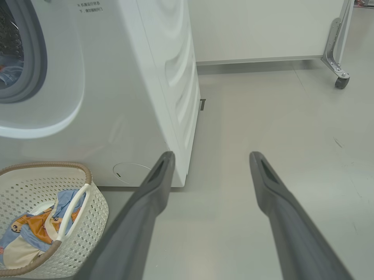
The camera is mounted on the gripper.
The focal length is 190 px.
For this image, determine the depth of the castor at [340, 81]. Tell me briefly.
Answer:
Roughly 72.3 centimetres.
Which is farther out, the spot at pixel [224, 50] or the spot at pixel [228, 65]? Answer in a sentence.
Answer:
The spot at pixel [228, 65] is further away.
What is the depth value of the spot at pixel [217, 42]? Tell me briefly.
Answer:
Depth: 83.9 centimetres.
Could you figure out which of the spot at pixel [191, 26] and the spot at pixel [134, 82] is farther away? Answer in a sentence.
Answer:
It would be the spot at pixel [191, 26].
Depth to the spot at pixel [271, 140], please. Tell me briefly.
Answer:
Depth: 59.8 centimetres.
